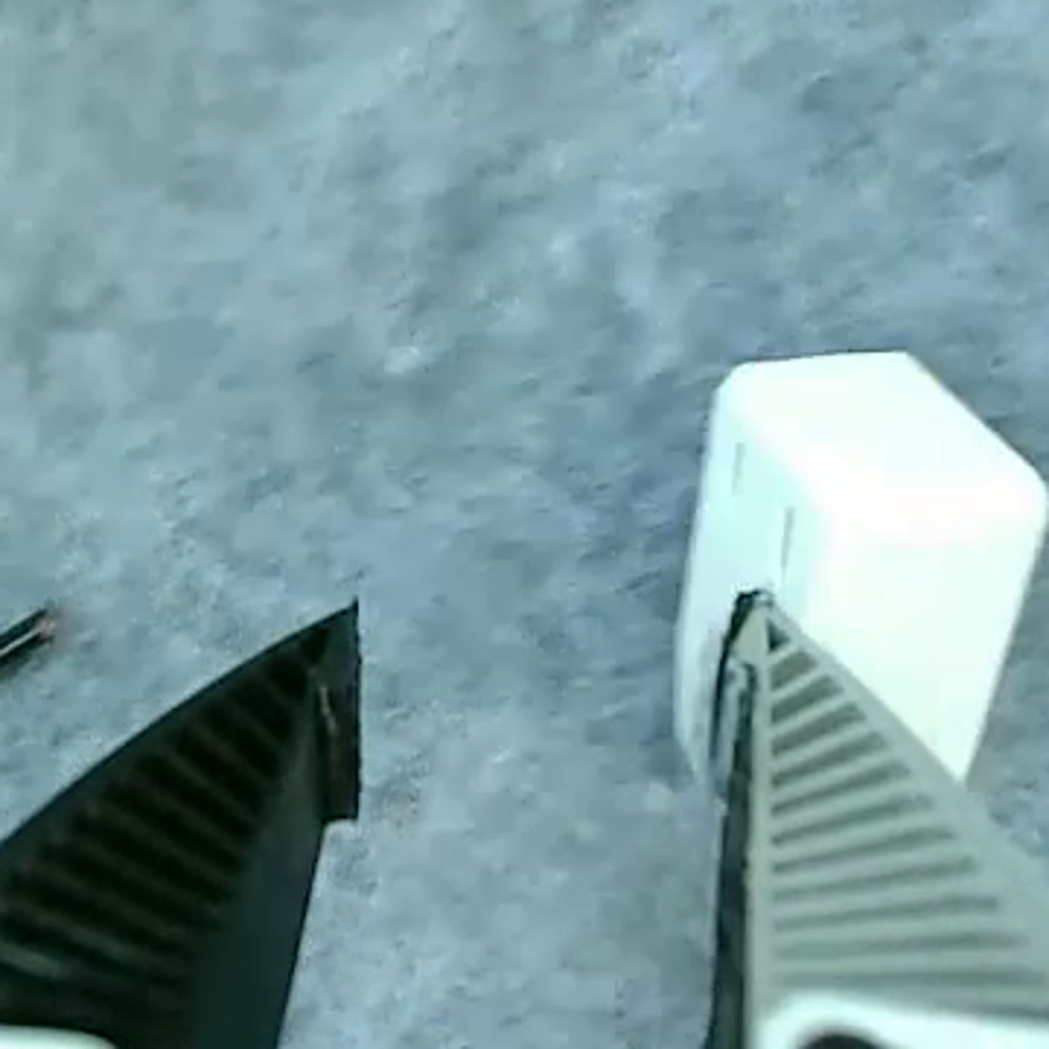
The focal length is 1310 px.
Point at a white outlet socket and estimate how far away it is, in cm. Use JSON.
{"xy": [866, 531], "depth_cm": 11.7}
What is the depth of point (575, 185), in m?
0.133
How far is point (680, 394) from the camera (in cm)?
14.1
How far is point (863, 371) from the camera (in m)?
0.133
